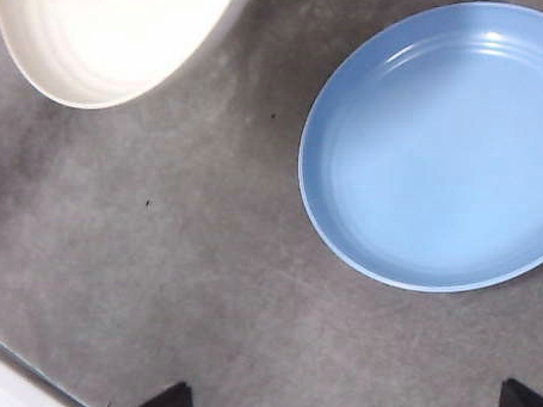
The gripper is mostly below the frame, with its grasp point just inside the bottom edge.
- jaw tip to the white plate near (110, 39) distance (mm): 311
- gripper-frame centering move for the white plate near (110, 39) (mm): left by 147 and up by 84
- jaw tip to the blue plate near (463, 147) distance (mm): 266
